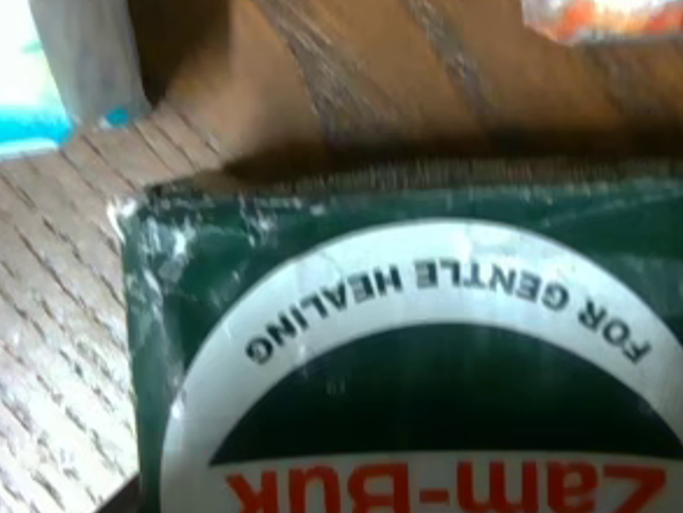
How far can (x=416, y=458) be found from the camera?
6.8 centimetres

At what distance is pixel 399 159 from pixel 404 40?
1.5cm

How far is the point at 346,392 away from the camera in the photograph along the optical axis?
6.8 centimetres

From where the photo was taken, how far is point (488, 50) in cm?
9.1

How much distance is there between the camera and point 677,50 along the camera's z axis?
0.288ft

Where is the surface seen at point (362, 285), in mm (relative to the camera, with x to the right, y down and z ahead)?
(2, 3, 67)

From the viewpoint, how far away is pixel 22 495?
0.11 metres

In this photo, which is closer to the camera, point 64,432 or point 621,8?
point 621,8

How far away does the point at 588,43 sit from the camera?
89mm

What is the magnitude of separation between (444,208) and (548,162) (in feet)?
0.09

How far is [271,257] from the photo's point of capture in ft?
0.22

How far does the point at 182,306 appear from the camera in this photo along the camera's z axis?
70 millimetres

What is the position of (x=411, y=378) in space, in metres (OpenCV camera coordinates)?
(0.006, 0.011, 0.067)

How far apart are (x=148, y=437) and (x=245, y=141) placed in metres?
0.04

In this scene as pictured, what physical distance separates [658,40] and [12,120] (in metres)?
0.07

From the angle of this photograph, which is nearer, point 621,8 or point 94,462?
point 621,8

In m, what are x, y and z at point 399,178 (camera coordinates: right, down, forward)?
(0.006, -0.008, 0.075)

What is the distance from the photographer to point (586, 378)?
66mm

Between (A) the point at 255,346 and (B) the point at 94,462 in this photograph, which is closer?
(A) the point at 255,346

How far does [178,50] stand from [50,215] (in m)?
0.03
